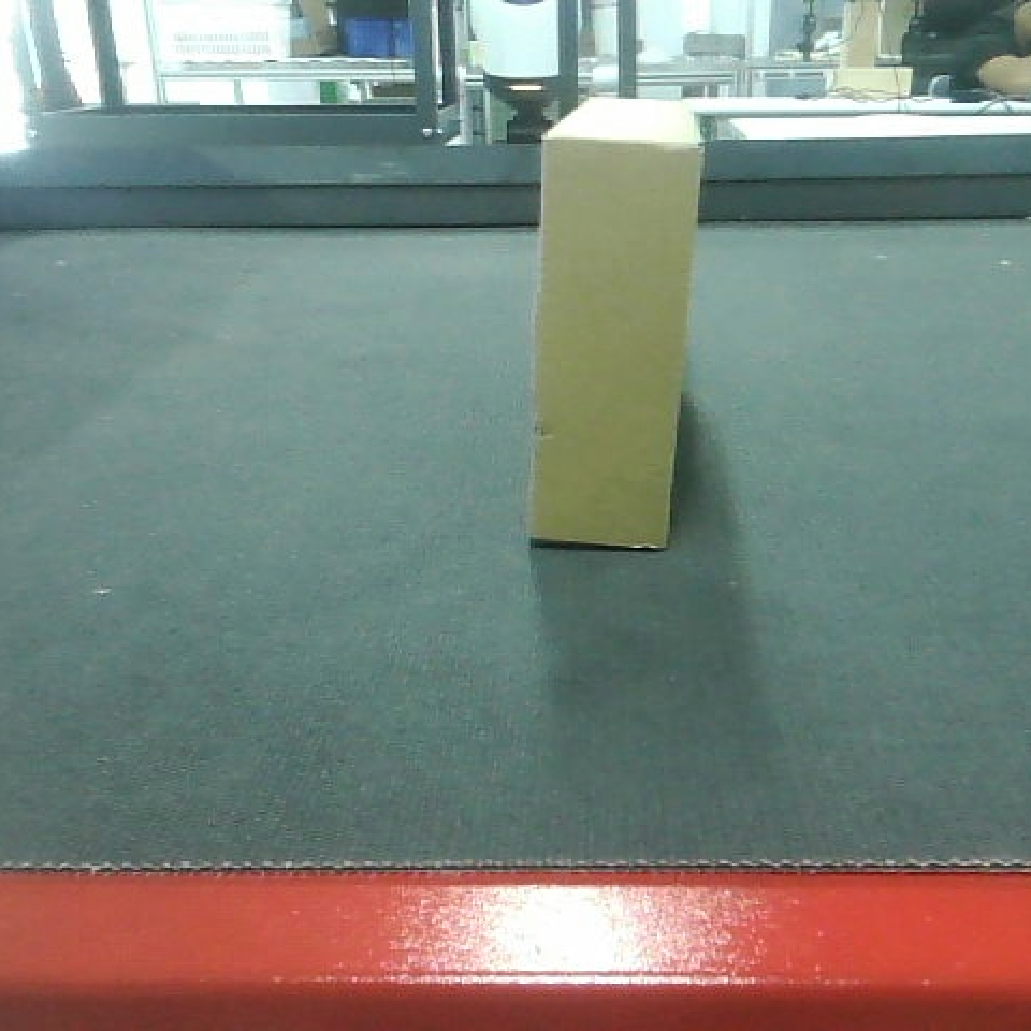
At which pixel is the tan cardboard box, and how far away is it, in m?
(619, 179), 0.354 m
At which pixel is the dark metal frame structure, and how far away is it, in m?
(417, 125), 1.827 m
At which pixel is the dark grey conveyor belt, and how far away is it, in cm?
(211, 465), 52.5 cm
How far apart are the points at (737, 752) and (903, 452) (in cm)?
26.2
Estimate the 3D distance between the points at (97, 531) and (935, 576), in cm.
34.5
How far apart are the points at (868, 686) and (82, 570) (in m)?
0.302
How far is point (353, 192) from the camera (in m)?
1.069
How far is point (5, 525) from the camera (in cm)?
46.2
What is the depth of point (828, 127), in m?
3.118
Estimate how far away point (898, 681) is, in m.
0.329
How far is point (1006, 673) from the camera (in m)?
0.335
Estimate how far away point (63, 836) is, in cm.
27.1
